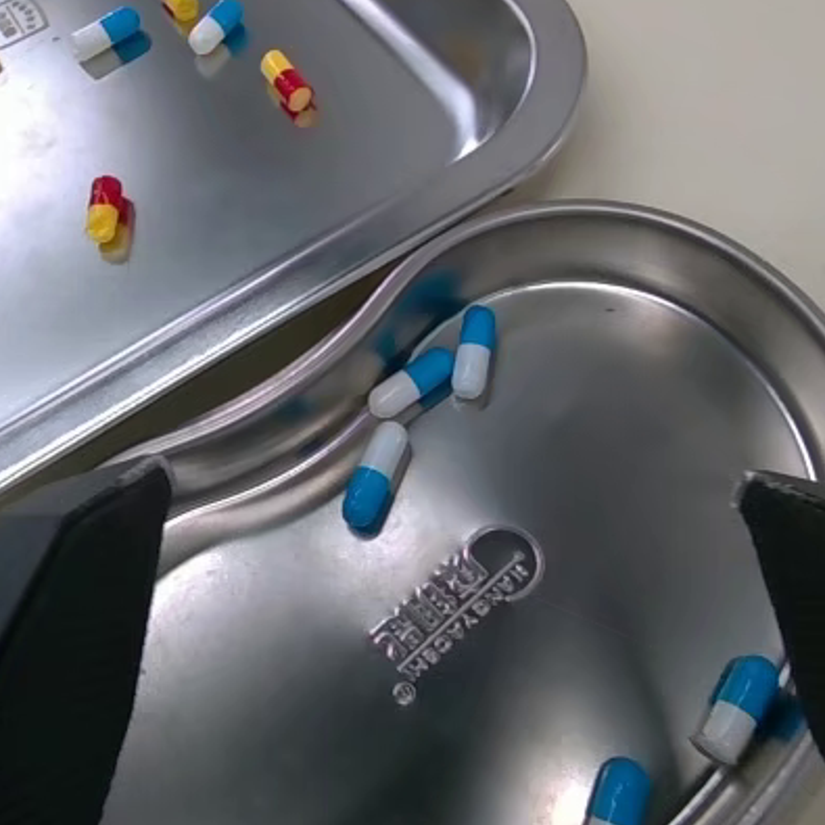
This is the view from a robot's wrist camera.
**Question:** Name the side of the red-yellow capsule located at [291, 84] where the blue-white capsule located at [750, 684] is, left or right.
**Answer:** right

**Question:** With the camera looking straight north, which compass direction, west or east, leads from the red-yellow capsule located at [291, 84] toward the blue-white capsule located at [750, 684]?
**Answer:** east

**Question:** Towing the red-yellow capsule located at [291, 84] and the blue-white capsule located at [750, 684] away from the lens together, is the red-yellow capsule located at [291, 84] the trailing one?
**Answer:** no

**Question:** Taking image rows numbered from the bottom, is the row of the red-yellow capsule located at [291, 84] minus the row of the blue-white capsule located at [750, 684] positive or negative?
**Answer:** positive

